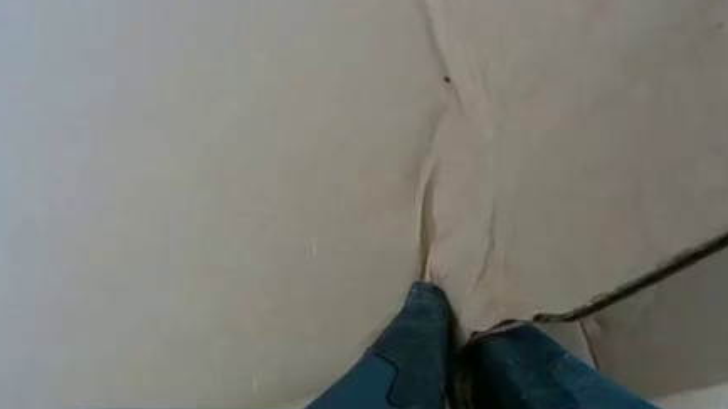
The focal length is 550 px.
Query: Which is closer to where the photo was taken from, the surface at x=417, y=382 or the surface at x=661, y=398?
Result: Comparing the surface at x=417, y=382 and the surface at x=661, y=398, the smaller distance from the camera belongs to the surface at x=417, y=382.
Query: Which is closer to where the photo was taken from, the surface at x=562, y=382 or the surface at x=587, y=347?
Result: Comparing the surface at x=562, y=382 and the surface at x=587, y=347, the smaller distance from the camera belongs to the surface at x=562, y=382.
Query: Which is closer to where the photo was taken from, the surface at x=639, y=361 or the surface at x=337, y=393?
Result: Comparing the surface at x=639, y=361 and the surface at x=337, y=393, the smaller distance from the camera belongs to the surface at x=337, y=393.
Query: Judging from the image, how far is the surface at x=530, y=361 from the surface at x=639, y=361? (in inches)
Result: Taking depth into account, the surface at x=530, y=361 and the surface at x=639, y=361 are 11.5 in apart.
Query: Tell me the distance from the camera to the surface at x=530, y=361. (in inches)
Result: The distance from the camera to the surface at x=530, y=361 is 2.8 in.
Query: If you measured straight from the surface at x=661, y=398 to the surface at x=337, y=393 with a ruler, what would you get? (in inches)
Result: Taking depth into account, the surface at x=661, y=398 and the surface at x=337, y=393 are 12.2 in apart.
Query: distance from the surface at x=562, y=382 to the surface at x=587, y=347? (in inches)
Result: The distance from the surface at x=562, y=382 to the surface at x=587, y=347 is 11.7 in.
